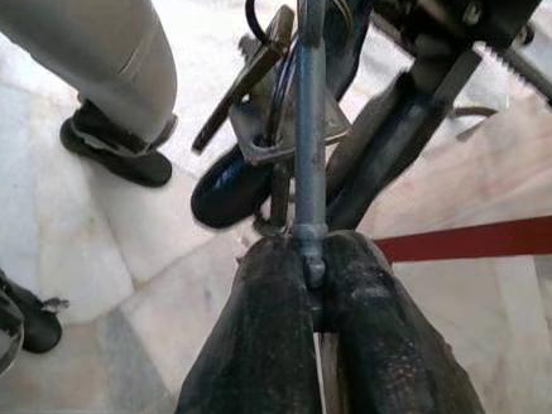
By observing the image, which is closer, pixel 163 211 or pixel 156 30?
pixel 156 30

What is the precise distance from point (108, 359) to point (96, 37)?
1.912 feet

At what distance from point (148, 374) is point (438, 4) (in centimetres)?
77.1

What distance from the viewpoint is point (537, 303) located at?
1040 millimetres

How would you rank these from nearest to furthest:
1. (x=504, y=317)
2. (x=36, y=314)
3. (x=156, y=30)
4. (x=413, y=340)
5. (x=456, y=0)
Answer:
(x=413, y=340)
(x=456, y=0)
(x=156, y=30)
(x=36, y=314)
(x=504, y=317)

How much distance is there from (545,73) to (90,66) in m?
0.296

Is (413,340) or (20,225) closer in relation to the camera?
(413,340)

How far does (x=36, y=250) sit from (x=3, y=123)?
205mm

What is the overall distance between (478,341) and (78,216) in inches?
30.45

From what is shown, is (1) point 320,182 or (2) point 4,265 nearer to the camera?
(1) point 320,182

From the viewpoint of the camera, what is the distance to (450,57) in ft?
0.569

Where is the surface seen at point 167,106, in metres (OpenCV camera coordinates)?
(-0.102, -0.094, 0.488)

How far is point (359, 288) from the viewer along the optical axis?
7.3 cm

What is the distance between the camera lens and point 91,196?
826mm

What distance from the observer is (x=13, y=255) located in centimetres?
77.4

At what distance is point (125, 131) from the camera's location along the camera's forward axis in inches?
20.42

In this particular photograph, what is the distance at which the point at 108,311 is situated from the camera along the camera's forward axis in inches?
31.44

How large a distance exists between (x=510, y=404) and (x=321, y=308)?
1.065 metres

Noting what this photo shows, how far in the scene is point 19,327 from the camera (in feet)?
1.722

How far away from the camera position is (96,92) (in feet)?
1.319

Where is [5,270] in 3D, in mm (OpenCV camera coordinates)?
(-403, 96, 768)

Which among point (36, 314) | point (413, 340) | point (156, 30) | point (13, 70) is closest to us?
point (413, 340)

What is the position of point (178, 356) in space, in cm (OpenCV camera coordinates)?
(-15.6, 24.3, 81.7)
